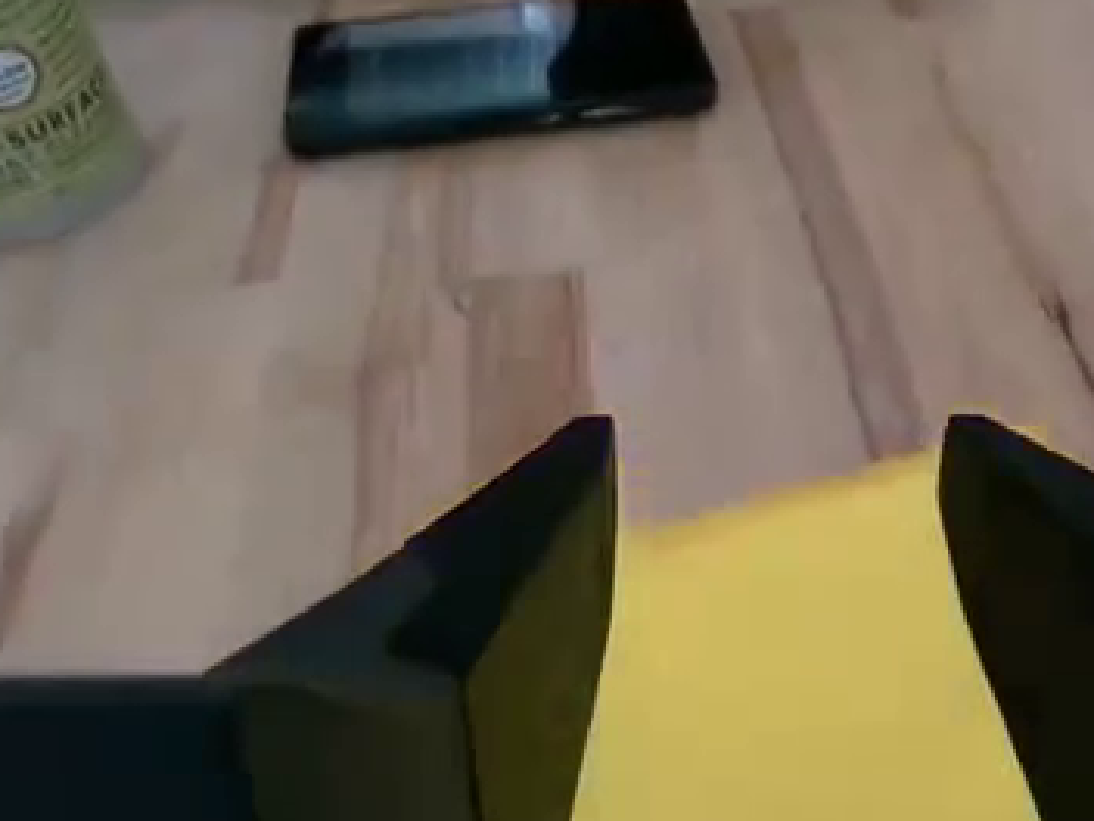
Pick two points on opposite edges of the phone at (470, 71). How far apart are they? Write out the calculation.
Physical size: about 14.7 cm
Opposite edges: (291, 93), (702, 45)
Size in pixels = sqrt((702 - 291)^2 + (93 - 45)^2) = 414 px
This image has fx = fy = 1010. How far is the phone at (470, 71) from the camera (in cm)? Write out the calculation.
Distance = focal length * physical size / size in pixels = 1010 * 14.7 / 414 = 35.9 cm
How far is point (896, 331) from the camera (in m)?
0.290
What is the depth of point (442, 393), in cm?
27.1
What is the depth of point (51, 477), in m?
0.250
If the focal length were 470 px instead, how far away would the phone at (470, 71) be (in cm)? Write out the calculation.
Distance = focal length * physical size / size in pixels = 470 * 14.7 / 414 = 16.7 cm
